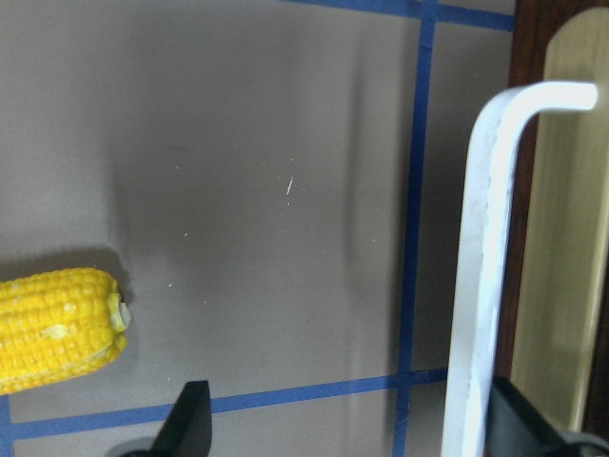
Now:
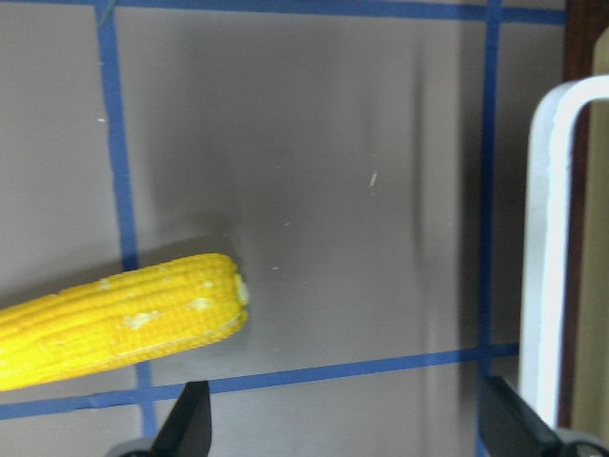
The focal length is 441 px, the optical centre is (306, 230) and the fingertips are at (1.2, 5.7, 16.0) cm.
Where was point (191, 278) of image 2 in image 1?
[49, 299]
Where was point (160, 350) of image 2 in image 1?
[6, 387]
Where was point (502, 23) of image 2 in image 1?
[438, 22]
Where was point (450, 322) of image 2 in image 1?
[369, 347]
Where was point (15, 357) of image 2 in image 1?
out of view
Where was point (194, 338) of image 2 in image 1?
[49, 373]
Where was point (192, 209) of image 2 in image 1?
[70, 215]
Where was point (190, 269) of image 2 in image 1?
[50, 288]
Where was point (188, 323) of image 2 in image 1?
[41, 354]
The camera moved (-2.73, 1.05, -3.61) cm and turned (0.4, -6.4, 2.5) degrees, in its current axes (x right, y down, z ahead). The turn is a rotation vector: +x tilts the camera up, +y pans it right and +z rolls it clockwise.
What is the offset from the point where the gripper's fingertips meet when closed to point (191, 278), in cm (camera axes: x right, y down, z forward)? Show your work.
In image 1: (49, 299)
Lens distortion: small
Corrected for the turn = (49, 299) rotated by (-0.4, 6.4, -2.5) degrees = (114, 308)
Disparity in x = 114 - 191 = -77 px
Pixels from centre = 114 - 306 = -192 px
Depth = (focal length × move right - pixels from centre × move ahead) / disparity = (441 × (-2.73) - (-192) × (-3.61)) / (-77) = (-1203.93 - 693.12) / (-77) = -1897.05 / (-77) = 24.6 cm
Right of the camera = (x - centre x) × depth / focal length = (191 - 306) × 24.6 / 441 = -6.4 cm
Down from the camera = (y - centre y) × depth / focal length = (278 - 230) × 24.6 / 441 = 2.7 cm
From the fingertips = (right, down, depth) - fingertips = (-6.4, 2.7, 24.6) - (1.2, 5.7, 16.0) = (-7.6, -3.0, 8.6) cm
If I closed now, would that point be between the fingertips? no
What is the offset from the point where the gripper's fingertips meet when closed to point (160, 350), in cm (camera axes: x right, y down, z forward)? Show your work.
In image 1: (6, 387)
Lens distortion: small
Corrected for the turn = (6, 387) rotated by (-0.4, 6.4, -2.5) degrees = (79, 391)
Disparity in x = 79 - 160 = -81 px
Pixels from centre = 79 - 306 = -227 px
Depth = (focal length × move right - pixels from centre × move ahead) / disparity = (441 × (-2.73) - (-227) × (-3.61)) / (-81) = (-1203.93 - 819.47) / (-81) = -2023.4 / (-81) = 25.0 cm
Right of the camera = (x - centre x) × depth / focal length = (160 - 306) × 25.0 / 441 = -8.3 cm
Down from the camera = (y - centre y) × depth / focal length = (350 - 230) × 25.0 / 441 = 6.8 cm
From the fingertips = (right, down, depth) - fingertips = (-8.3, 6.8, 25.0) - (1.2, 5.7, 16.0) = (-9.5, 1.1, 9.0) cm
If I closed now, would that point be between the fingertips? no
